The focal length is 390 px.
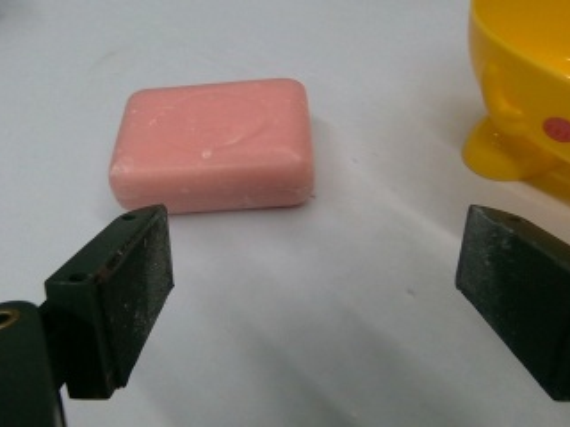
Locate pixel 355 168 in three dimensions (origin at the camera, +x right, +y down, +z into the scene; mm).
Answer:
(31, -20, 170)

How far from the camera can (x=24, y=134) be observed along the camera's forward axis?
19.4cm

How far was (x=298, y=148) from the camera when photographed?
0.142m

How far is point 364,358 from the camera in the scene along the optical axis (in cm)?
12.7

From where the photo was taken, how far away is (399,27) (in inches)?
8.81

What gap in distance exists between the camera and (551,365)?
6.9cm

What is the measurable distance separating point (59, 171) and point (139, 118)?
0.058 meters

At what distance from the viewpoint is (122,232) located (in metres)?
0.078

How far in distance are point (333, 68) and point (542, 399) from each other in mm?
170

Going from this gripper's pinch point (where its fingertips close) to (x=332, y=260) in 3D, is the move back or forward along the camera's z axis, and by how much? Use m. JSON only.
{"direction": "forward", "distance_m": 0.034}

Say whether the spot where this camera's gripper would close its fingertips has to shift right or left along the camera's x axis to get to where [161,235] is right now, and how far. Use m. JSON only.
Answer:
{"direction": "left", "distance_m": 0.036}

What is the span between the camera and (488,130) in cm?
15.8

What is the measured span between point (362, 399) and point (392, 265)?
0.157 ft

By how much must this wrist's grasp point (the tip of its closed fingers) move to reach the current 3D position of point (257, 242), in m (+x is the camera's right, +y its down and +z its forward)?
(-0.019, 0.005, 0.040)

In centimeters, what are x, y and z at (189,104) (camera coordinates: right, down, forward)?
(-3.8, -4.4, 15.5)

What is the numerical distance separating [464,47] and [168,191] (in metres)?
0.178

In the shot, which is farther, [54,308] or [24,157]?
[24,157]

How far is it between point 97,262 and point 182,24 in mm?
216

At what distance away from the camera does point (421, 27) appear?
223 millimetres

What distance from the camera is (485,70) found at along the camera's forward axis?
131mm

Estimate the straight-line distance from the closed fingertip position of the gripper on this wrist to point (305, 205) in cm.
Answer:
4.9

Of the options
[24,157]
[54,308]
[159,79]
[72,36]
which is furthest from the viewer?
[72,36]

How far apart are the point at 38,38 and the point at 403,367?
0.278 meters

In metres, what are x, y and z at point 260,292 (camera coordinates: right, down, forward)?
(-0.009, 0.029, 0.141)

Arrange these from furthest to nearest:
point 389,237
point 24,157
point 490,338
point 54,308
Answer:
point 24,157 → point 389,237 → point 490,338 → point 54,308

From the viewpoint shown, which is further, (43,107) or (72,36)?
(72,36)

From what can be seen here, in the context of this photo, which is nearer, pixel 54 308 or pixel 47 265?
pixel 54 308
